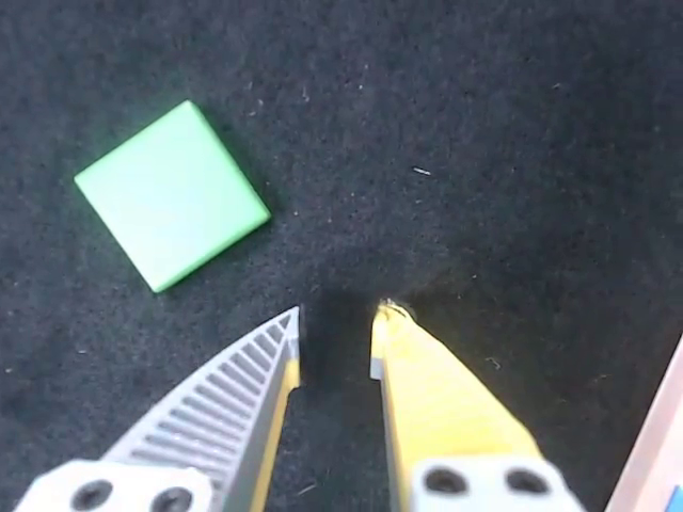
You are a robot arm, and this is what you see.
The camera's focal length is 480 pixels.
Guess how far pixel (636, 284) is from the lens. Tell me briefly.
Depth: 0.136 m.

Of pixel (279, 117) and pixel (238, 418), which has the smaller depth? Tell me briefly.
Pixel (238, 418), it seems.

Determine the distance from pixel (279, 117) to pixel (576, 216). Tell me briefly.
I get 0.086 m.

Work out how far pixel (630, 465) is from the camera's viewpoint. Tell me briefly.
It's roughly 0.139 m from the lens.

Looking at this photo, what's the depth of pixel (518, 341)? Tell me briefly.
The camera is 0.137 m from pixel (518, 341).

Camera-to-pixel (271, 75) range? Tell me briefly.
Somewhere near 0.129 m.

